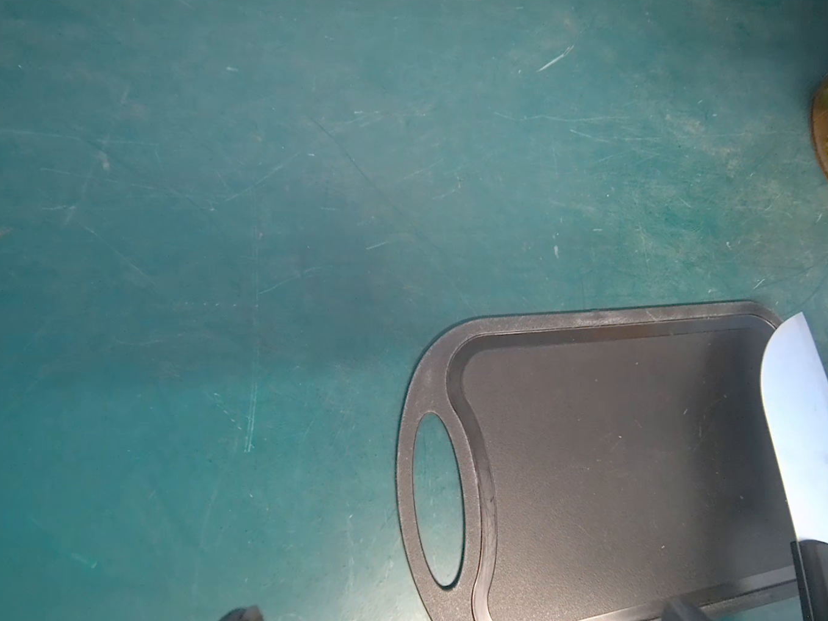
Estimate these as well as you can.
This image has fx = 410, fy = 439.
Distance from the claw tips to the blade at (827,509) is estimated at 280 millimeters.
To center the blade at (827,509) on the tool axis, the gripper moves 227 millimeters right and 101 millimeters down.
